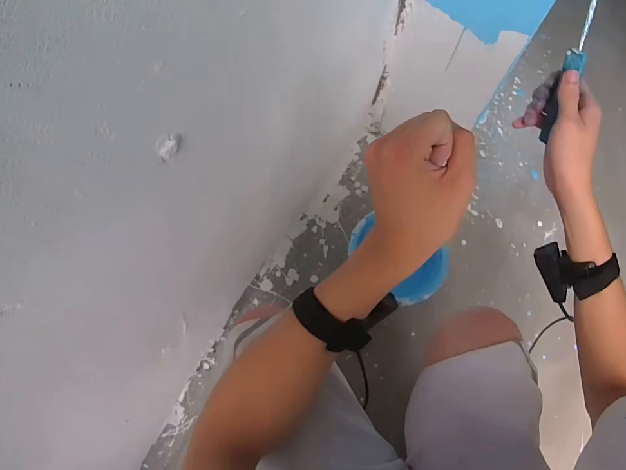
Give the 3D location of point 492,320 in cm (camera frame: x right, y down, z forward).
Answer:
(17.3, 8.5, 35.0)

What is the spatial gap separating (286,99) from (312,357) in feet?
0.955

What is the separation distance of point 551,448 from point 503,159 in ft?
2.330

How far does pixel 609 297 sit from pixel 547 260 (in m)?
0.088

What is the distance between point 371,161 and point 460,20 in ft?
1.297

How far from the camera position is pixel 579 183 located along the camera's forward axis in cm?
31.4

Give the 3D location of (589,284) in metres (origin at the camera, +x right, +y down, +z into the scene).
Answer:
(0.286, 0.054, 0.338)

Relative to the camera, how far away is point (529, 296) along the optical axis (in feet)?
2.538

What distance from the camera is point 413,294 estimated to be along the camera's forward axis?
65.8 centimetres

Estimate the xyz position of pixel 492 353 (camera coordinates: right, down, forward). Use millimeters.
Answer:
(149, 102, 298)

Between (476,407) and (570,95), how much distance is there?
31.1cm

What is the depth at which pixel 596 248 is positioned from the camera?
0.322 metres

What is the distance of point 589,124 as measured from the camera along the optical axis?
0.997 feet

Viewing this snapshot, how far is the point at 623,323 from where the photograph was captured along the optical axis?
31.1cm

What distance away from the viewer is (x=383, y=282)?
294 mm

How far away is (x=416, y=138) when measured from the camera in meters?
0.252

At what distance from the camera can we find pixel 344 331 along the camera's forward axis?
0.969 feet
